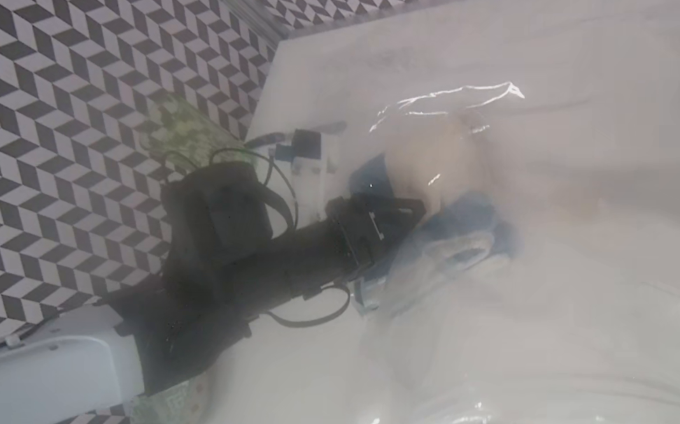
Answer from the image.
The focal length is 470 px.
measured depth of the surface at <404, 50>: 0.62 metres
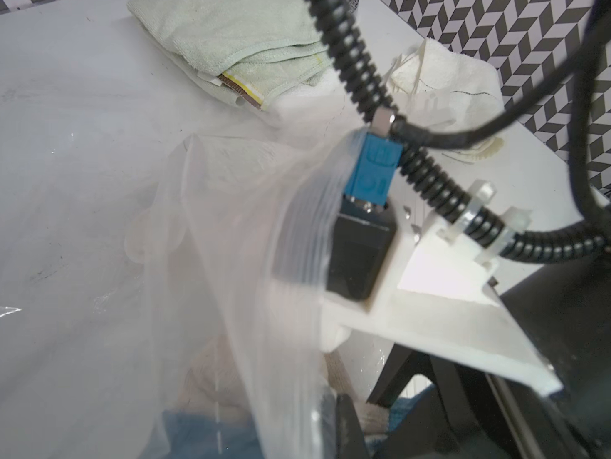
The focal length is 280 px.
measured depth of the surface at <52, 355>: 0.21 metres
